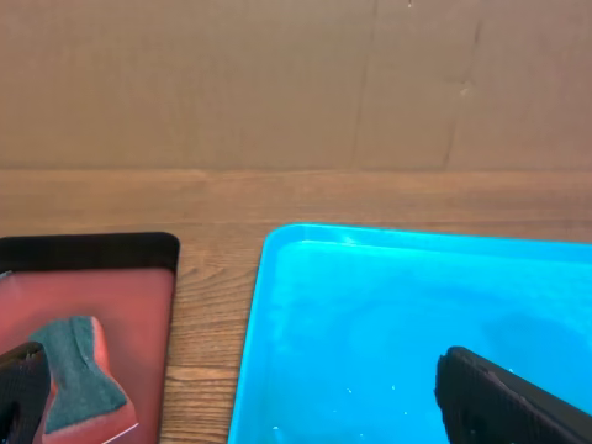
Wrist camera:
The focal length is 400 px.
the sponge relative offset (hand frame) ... 9.0 cm left, 12.7 cm down and 9.1 cm forward
